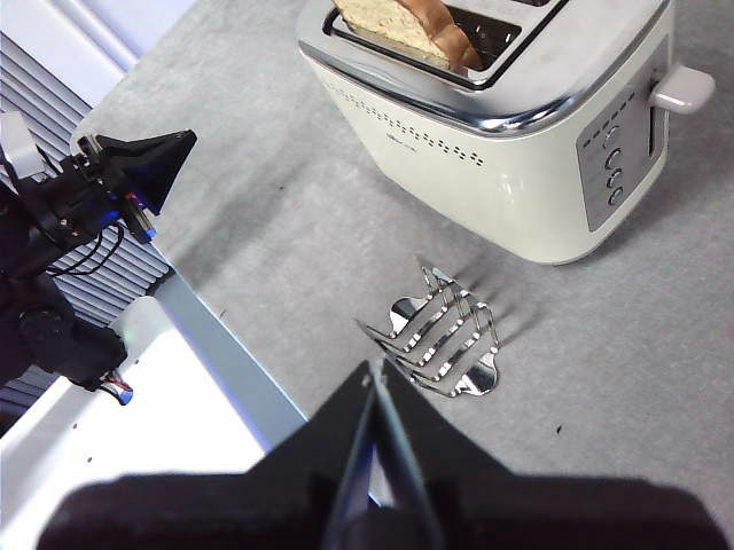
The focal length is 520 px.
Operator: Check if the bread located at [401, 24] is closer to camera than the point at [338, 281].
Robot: Yes
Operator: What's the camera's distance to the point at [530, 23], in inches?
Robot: Roughly 11.5 in.
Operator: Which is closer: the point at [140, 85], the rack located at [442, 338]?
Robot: I'd say the rack located at [442, 338].
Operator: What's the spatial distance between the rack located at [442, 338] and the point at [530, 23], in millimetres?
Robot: Just about 240 mm.
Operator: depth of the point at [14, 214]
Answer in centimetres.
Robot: 42.5 cm or so.
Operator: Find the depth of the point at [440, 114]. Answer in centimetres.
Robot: Depth: 30.3 cm.
